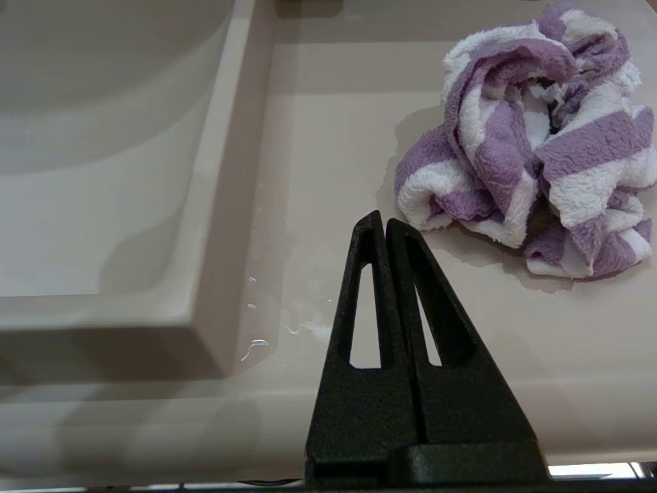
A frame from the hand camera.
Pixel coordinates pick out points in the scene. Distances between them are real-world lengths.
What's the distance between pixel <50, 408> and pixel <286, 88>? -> 264 millimetres
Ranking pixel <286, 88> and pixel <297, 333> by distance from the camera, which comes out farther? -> Pixel <286, 88>
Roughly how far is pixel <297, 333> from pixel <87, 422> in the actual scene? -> 107 millimetres
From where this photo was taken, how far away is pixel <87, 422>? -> 215 millimetres
